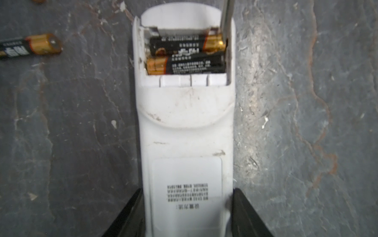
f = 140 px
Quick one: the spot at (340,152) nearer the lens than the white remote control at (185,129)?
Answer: no
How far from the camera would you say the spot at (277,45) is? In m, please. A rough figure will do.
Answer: 0.09 m.
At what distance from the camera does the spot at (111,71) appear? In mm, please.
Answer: The spot at (111,71) sits about 95 mm away.
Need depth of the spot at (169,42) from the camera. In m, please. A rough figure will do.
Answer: I'd estimate 0.08 m.
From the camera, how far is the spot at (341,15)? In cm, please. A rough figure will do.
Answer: Maybe 9 cm.
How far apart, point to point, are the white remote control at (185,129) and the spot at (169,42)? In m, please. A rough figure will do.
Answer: Roughly 0.05 m in a straight line.
